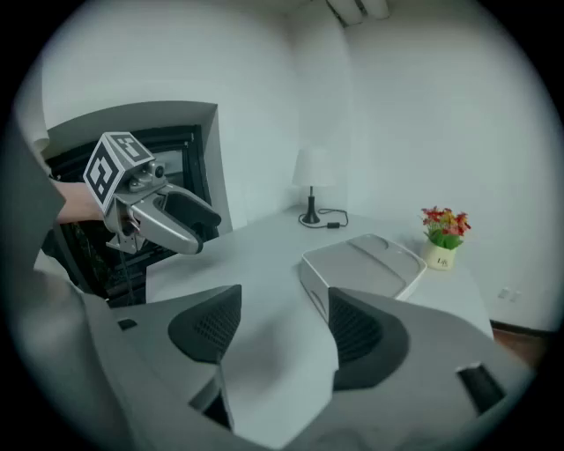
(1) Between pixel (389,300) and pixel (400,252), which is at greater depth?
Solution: Pixel (400,252)
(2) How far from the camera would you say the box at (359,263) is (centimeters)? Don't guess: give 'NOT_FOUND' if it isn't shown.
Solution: ~26.2 cm
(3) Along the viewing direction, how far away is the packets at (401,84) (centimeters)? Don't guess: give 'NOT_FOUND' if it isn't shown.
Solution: NOT_FOUND
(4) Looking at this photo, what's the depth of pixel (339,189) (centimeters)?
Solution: ~81.0 cm
